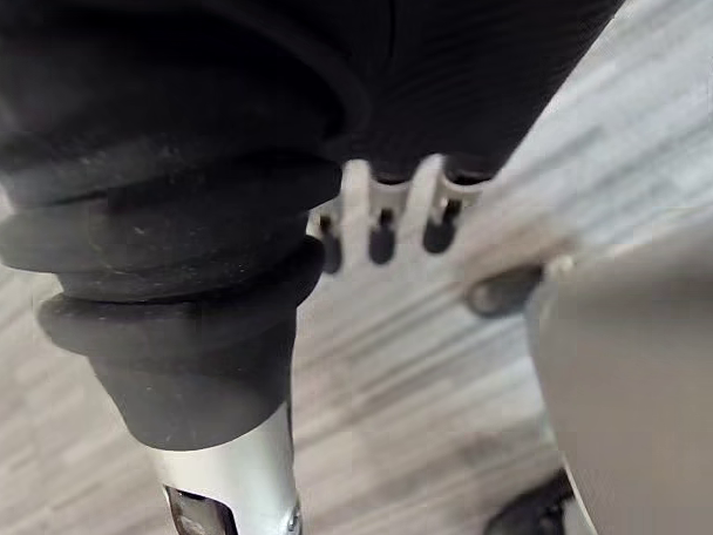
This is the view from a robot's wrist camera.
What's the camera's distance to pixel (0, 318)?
Approximately 76.6 centimeters
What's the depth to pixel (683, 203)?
Approximately 48.0 centimeters
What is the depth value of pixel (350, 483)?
Approximately 53.2 centimeters
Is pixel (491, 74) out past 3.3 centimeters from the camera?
Yes
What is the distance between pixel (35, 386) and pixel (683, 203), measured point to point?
Approximately 118.2 centimeters
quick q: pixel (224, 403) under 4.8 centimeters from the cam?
No
